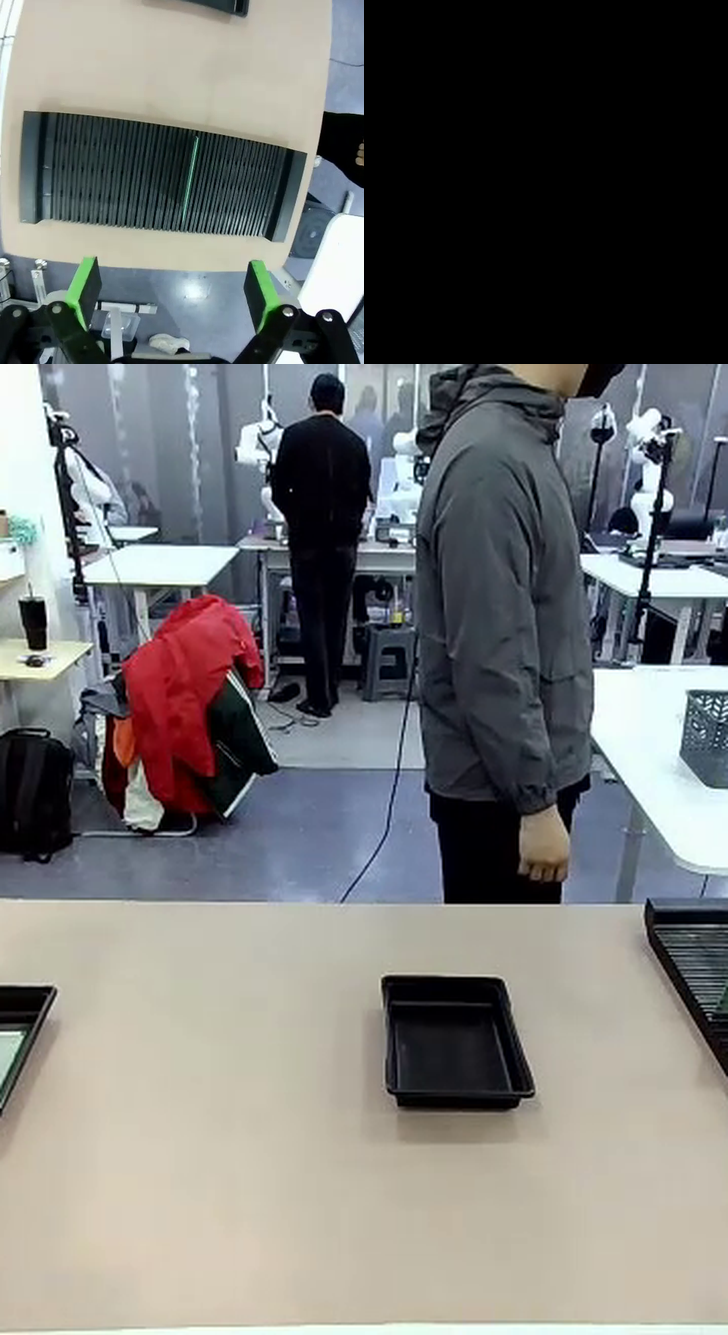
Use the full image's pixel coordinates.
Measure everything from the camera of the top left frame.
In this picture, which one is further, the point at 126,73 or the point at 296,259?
the point at 296,259

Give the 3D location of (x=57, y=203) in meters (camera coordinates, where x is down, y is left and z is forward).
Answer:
(0.035, 0.205, 0.413)

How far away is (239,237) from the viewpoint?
1.727ft

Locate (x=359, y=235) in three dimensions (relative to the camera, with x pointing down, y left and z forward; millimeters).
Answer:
(144, -495, 633)

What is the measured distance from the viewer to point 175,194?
0.456m

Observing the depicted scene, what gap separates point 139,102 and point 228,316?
5.880 feet

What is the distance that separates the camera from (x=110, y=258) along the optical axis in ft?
1.571

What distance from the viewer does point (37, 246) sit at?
1.450ft

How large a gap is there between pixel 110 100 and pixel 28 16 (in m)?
0.215

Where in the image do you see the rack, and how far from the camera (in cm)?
[116,174], 42.4 cm

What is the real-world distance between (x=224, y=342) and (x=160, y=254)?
180.3 centimetres

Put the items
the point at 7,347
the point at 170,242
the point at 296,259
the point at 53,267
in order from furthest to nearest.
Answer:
the point at 296,259 → the point at 53,267 → the point at 170,242 → the point at 7,347

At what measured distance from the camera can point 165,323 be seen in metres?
1.673

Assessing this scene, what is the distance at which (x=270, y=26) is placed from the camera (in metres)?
0.436

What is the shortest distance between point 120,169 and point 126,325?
1488mm

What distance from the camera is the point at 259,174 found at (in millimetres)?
478

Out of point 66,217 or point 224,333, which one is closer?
point 66,217

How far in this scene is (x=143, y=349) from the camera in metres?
1.644
